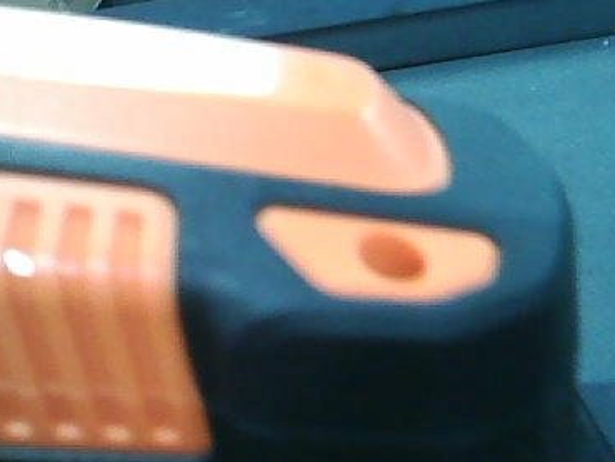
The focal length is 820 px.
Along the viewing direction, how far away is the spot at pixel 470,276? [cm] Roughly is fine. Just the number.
6
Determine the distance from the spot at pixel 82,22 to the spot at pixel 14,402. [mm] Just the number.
45
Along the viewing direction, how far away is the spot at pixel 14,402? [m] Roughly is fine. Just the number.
0.07
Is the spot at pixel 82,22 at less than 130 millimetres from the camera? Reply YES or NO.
YES
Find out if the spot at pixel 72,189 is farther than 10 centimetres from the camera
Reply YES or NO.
NO
